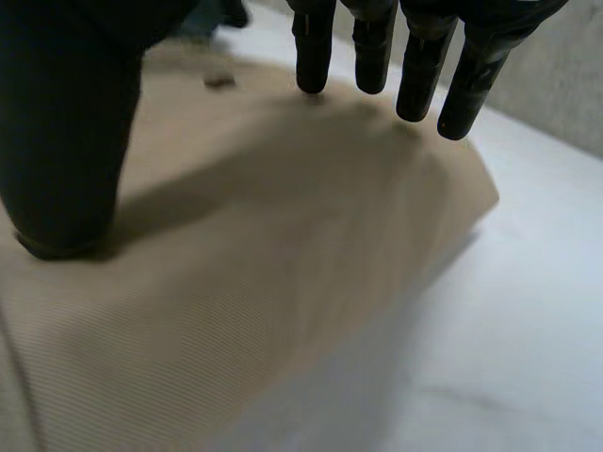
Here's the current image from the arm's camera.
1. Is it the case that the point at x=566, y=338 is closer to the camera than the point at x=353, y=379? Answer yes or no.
No.
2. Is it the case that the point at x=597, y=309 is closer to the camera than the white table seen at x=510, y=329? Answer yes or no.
No.
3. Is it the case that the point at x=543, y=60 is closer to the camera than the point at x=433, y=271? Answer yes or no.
No.
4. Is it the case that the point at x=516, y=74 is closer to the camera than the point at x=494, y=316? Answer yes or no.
No.
